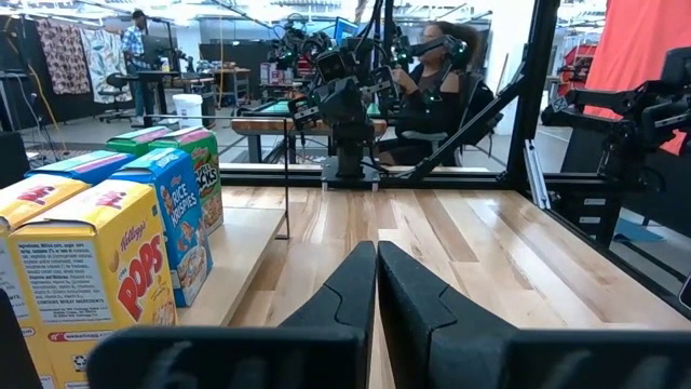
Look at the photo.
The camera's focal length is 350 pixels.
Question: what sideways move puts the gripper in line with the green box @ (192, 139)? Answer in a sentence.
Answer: The side offset from the fingertips to the green box @ (192, 139) works out to 18.6 centimeters to the left.

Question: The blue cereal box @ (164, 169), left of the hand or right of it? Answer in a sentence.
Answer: With respect to the fingers, the blue cereal box @ (164, 169) is located on the left.

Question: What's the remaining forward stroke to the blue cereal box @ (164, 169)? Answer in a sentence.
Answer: The along-axis distance from the fingertips to the blue cereal box @ (164, 169) works out to 17.6 centimeters.

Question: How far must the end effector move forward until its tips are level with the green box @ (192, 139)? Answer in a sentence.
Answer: Moving straight along its axis, the tool tip reaches the level of the green box @ (192, 139) after 29.5 centimeters.

